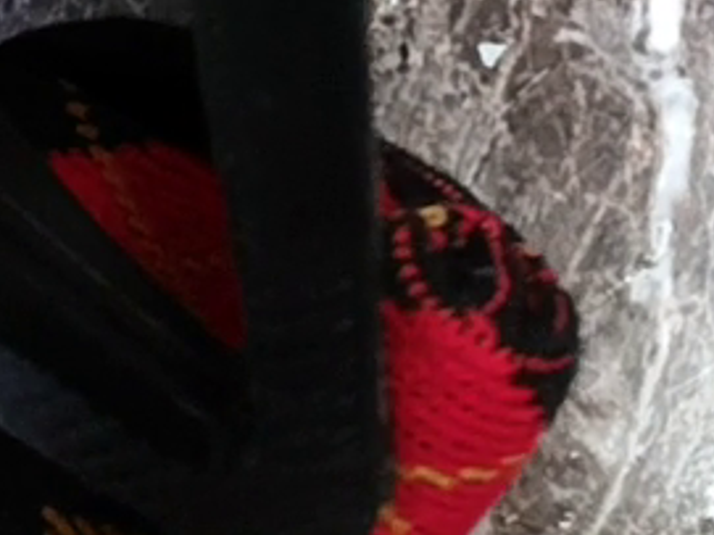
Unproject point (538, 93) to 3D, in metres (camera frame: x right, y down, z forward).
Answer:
(0.025, -0.023, 0.122)

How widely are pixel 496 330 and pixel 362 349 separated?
15mm

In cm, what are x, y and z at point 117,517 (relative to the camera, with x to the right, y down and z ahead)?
(-2.6, 2.9, 9.7)

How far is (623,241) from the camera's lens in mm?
120

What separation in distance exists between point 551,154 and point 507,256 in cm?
3.7

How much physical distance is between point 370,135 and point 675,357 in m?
0.080

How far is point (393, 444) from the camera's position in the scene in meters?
0.076

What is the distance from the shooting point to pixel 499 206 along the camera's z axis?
0.403 feet

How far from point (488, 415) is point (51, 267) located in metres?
0.038

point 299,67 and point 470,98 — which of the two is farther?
point 470,98

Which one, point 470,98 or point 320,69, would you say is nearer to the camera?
point 320,69

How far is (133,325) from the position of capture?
0.230 feet

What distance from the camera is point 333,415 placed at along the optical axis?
70 millimetres

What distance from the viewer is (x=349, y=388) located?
0.069 metres

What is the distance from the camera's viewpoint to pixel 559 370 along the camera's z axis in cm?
7.8

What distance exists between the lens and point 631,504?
4.70 inches

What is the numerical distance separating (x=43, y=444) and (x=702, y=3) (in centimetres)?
10.1

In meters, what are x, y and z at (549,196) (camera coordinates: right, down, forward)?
(0.026, -0.009, 0.122)

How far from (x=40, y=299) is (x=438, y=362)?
0.032 meters

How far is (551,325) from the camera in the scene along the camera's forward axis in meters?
0.083
